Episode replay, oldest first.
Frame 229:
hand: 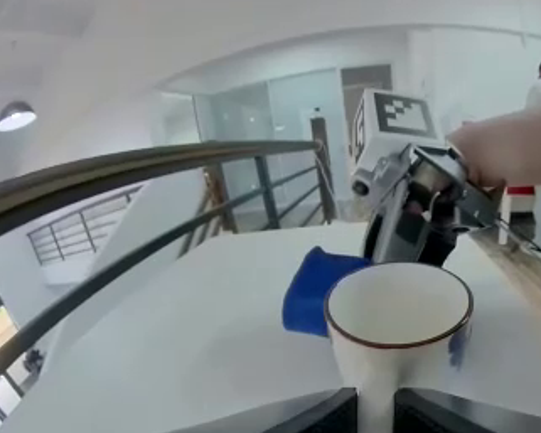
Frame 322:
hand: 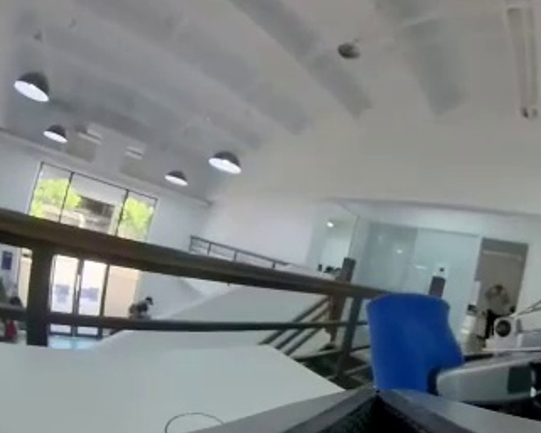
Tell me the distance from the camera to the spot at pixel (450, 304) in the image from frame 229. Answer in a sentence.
The camera is separated from the spot at pixel (450, 304) in the image from frame 229 by 0.10m.
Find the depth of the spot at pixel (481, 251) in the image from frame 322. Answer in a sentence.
The distance between the lens and the spot at pixel (481, 251) in the image from frame 322 is 3.73m.
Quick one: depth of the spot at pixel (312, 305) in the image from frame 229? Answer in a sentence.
In camera coordinates, the spot at pixel (312, 305) in the image from frame 229 has a depth of 0.18m.
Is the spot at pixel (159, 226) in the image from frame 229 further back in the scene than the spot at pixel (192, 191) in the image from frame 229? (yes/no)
No
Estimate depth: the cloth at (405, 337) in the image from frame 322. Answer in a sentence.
The camera's distance to the cloth at (405, 337) in the image from frame 322 comes out to 0.13m.
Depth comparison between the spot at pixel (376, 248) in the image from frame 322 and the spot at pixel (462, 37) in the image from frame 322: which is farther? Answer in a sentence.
Between the spot at pixel (376, 248) in the image from frame 322 and the spot at pixel (462, 37) in the image from frame 322, the one lying at greater depth is the spot at pixel (376, 248) in the image from frame 322.
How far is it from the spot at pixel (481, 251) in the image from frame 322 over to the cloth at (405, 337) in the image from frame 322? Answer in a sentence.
The distance from the spot at pixel (481, 251) in the image from frame 322 to the cloth at (405, 337) in the image from frame 322 is 5.31m.
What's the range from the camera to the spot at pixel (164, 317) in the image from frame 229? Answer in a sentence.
Measured from the camera, the spot at pixel (164, 317) in the image from frame 229 is 0.37m away.
